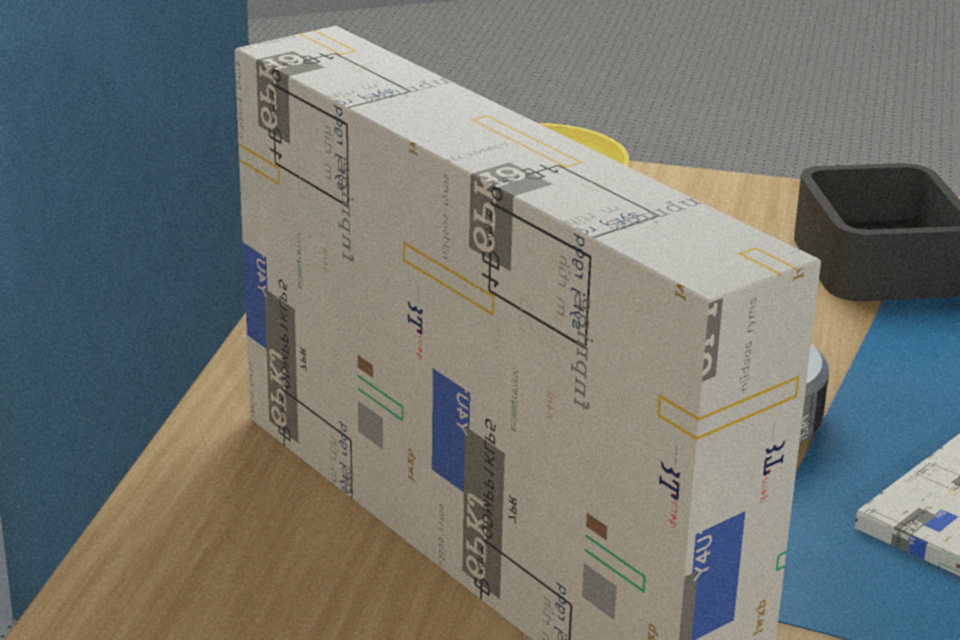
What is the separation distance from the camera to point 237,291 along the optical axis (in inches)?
114.05

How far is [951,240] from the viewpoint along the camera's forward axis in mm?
1077

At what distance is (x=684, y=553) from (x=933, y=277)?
17.52 inches

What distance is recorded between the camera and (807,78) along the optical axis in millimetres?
4058

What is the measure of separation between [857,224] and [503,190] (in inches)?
19.61

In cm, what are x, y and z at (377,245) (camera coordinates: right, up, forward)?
(-4.5, 3.2, 81.3)

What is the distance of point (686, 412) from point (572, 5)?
3.870m

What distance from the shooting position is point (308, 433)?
912 mm

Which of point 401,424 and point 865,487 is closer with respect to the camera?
point 401,424

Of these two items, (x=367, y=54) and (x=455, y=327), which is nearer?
(x=455, y=327)

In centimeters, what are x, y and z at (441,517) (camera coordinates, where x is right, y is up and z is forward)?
(-1.7, -8.8, 83.3)

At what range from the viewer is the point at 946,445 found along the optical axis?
3.053 feet

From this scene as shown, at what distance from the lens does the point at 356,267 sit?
2.730ft

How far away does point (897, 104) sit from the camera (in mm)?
3932

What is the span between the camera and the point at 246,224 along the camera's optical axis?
35.56 inches

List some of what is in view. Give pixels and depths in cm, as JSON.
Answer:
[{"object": "tray", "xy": [880, 251], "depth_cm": 107.5}]

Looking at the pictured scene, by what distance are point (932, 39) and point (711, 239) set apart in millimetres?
3784
